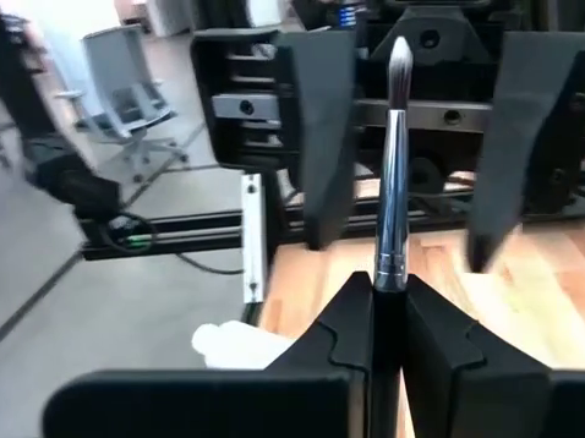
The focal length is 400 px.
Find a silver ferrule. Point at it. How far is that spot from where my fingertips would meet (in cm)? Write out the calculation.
Where the fingertips would meet: at (384, 289), depth ≈ 10.9 cm
Silver ferrule: at (391, 270), depth ≈ 9.1 cm
Ahead = object depth - fingertip depth = 9.1 - 10.9 = -1.8 cm
Right of the fingertips ≈ 0.0 cm
Down from the fingertips ≈ -0.7 cm
Distance = sqrt(ahead^2 + right^2 + down^2) = sqrt((-1.8)^2 + 0.0^2 + (-0.7)^2) = 1.9 cm
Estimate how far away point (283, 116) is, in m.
0.149
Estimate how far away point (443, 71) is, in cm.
14.2
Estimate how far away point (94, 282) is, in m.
1.898
